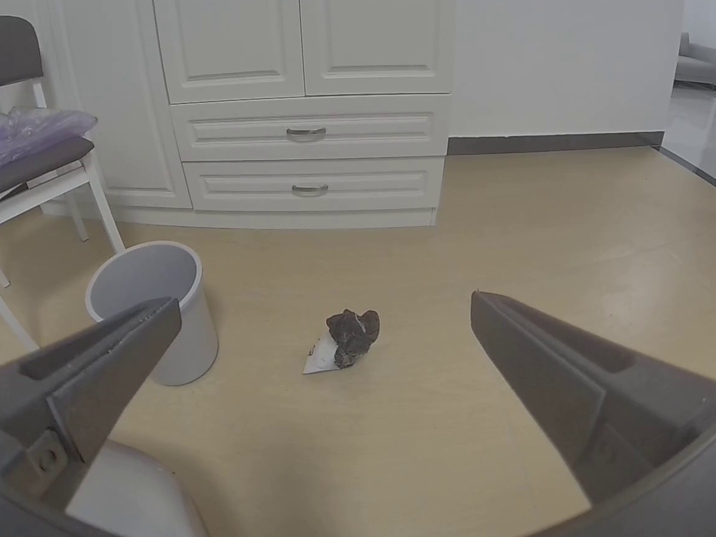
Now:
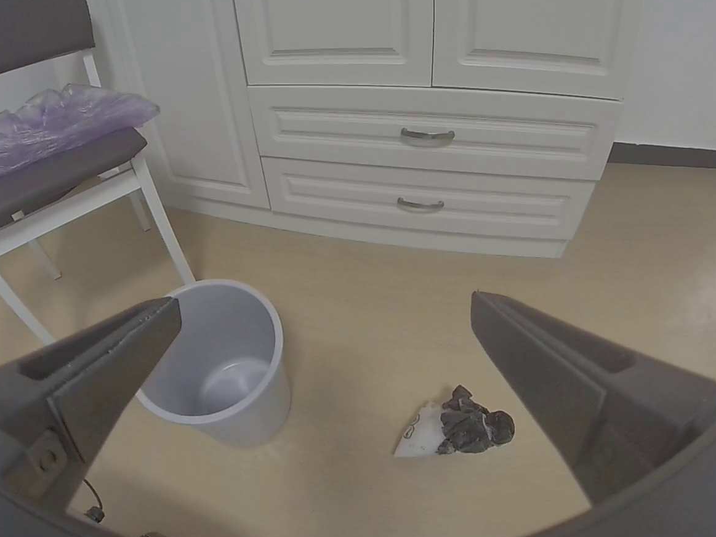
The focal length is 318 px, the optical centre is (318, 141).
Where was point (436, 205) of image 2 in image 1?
[322, 188]
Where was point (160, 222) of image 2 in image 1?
[103, 212]
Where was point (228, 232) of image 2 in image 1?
[158, 234]
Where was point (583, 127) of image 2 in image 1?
[423, 115]
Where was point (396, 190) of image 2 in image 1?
[289, 179]
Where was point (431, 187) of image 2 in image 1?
[316, 174]
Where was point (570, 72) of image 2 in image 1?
[405, 77]
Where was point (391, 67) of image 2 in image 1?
[275, 84]
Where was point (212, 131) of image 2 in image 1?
[142, 144]
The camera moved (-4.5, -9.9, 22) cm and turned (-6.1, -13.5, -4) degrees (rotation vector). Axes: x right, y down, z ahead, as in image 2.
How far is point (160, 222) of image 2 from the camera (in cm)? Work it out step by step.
In image 1: (103, 212)
Lens distortion: too large to triangulate
Depth ≈ 59.8 cm
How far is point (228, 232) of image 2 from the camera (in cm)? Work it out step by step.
In image 1: (158, 234)
Lens distortion: too large to triangulate
Depth ≈ 93.0 cm
